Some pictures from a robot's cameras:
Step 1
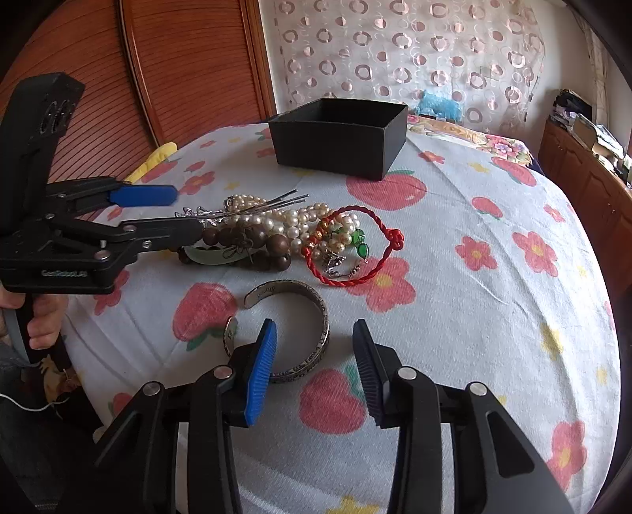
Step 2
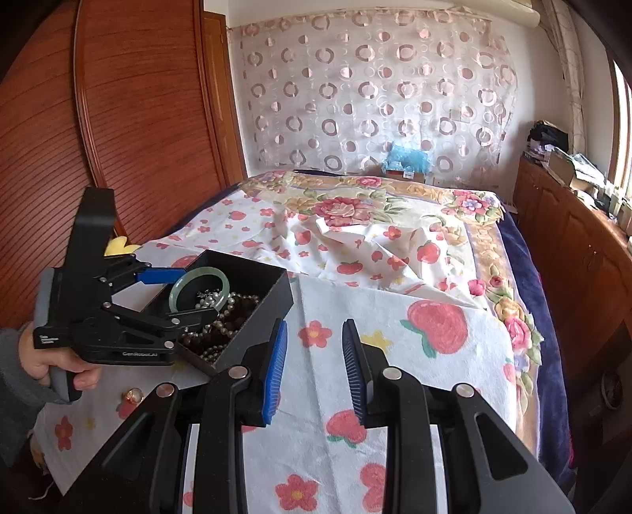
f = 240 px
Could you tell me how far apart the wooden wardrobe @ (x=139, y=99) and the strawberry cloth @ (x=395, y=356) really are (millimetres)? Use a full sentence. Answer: The segment joining the wooden wardrobe @ (x=139, y=99) and the strawberry cloth @ (x=395, y=356) has a length of 1198 millimetres.
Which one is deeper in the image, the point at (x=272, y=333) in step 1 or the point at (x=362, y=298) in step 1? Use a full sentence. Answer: Seen from the camera, of the point at (x=362, y=298) in step 1 and the point at (x=272, y=333) in step 1 the further one is the point at (x=362, y=298) in step 1.
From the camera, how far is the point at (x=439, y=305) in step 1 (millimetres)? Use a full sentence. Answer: The distance between the lens and the point at (x=439, y=305) in step 1 is 132 millimetres.
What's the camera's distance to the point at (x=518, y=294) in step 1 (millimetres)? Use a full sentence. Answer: The camera depth at the point at (x=518, y=294) in step 1 is 126 millimetres.
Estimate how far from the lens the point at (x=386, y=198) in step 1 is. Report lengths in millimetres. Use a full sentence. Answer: The photo places the point at (x=386, y=198) in step 1 at a depth of 206 millimetres.
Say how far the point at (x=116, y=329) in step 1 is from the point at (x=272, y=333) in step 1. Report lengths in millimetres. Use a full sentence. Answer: The distance separating the point at (x=116, y=329) in step 1 and the point at (x=272, y=333) in step 1 is roughly 143 millimetres.
